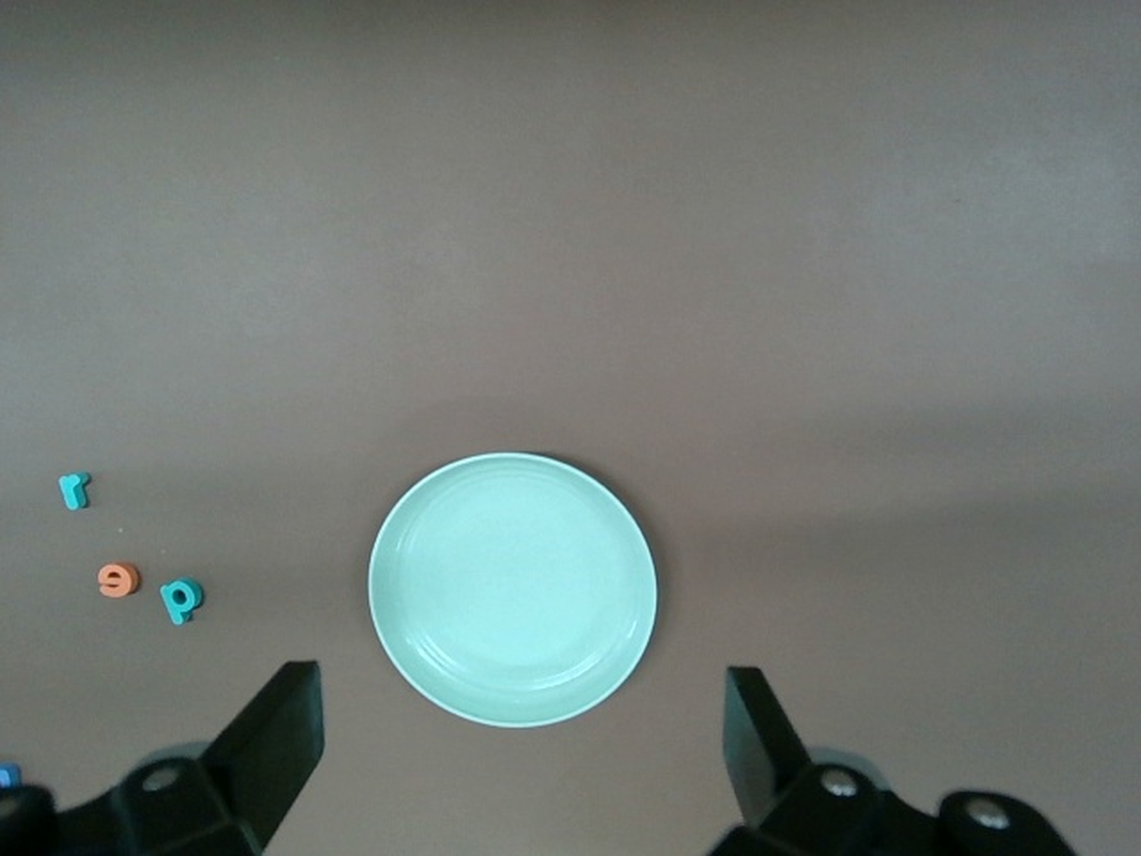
Tell me the width of the plate in the real world.
About 19.8 centimetres.

